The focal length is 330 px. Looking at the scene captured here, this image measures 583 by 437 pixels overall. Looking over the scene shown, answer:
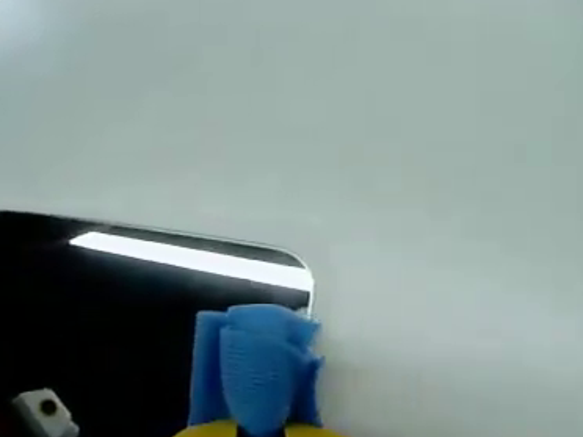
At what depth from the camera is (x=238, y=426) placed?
0.285 feet

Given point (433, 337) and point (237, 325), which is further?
point (433, 337)

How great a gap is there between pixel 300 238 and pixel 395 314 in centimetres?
5.3

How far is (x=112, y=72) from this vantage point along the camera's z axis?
0.658 ft

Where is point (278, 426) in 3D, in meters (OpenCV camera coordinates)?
(-0.003, 0.065, 0.089)

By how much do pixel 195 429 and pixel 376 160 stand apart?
13.7 centimetres

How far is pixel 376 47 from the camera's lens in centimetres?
18.2

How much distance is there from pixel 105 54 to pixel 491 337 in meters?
0.31

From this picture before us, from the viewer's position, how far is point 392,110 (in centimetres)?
16.5

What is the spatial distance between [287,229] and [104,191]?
106 mm

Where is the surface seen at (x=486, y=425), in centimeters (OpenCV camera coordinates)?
(9.4, 8.7, 11.0)

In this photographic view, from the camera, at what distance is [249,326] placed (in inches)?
4.07

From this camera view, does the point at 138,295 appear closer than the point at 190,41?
Yes

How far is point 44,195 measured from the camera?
171 mm

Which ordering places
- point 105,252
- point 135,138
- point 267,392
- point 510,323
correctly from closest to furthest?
point 267,392
point 510,323
point 105,252
point 135,138

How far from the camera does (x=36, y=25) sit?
0.885 ft

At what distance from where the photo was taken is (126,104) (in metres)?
0.19

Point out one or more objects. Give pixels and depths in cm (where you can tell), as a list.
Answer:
- white bench (383, 126): 16.2 cm
- mirror (85, 337)
- blue cleaning cloth (254, 365): 9.5 cm
